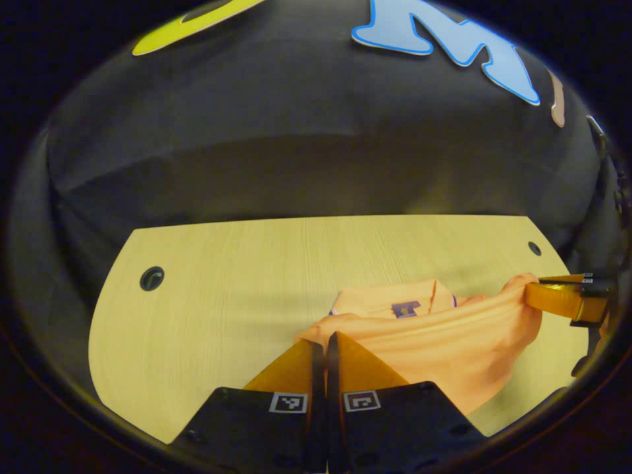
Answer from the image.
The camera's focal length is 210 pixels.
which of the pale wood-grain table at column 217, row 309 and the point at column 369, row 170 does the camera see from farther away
The point at column 369, row 170, it's more distant.

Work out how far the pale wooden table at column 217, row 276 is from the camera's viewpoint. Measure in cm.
About 32 cm.

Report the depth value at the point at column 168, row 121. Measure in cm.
Close to 24 cm.

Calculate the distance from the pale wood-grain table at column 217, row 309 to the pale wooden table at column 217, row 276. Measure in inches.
Best guess: 3 in.

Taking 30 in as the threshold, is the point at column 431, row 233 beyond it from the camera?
No.

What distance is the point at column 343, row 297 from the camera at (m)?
That's 0.28 m.

